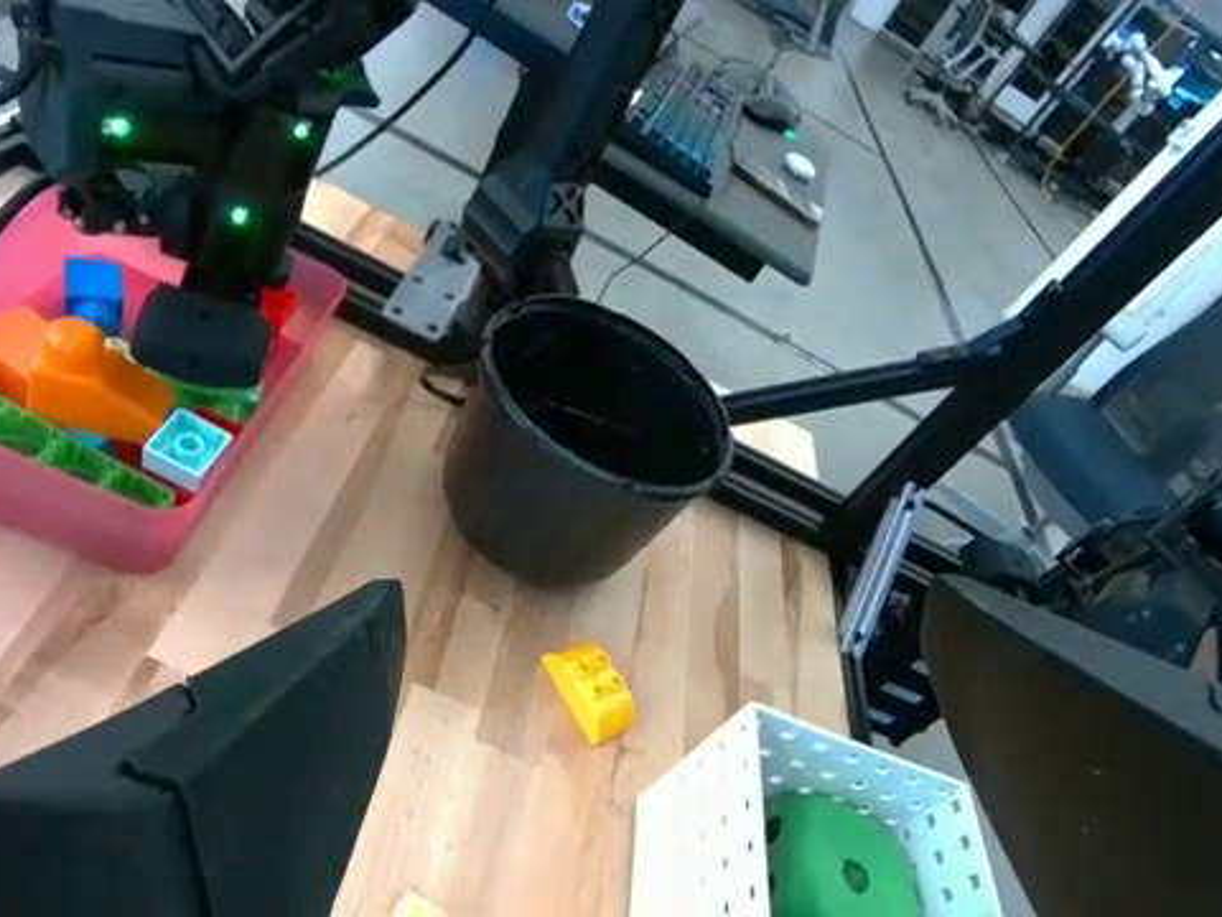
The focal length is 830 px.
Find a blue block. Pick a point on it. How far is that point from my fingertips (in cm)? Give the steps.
Where the fingertips would meet: at (674, 610), depth ≈ 11.0 cm
Blue block: at (187, 447), depth ≈ 43.5 cm
Forward = object depth − fingertip depth = 43.5 − 11.0 = 32.5 cm
Right of the fingertips ≈ -22.8 cm
Down from the fingertips ≈ -2.9 cm
Straight-line distance = √(forward² + right² + down²) = √(32.5² + (-22.8)² + (-2.9)²) = 39.8 cm
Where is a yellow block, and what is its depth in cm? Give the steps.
Pixel: (594, 689)
Opposite edges: (568, 647), (618, 732)
Size in pixels = √((618 − 568)² + (732 − 647)²) = 99 px
True size ≈ 6.0 cm
Distance from the camera = focal length × true size ÷ size in pixels = 830 × 6.0 ÷ 99 = 50.3 cm
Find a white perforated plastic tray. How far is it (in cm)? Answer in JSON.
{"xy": [696, 829], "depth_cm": 40.9}
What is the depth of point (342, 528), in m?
0.52
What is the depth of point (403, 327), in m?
0.65
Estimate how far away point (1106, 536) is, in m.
0.72
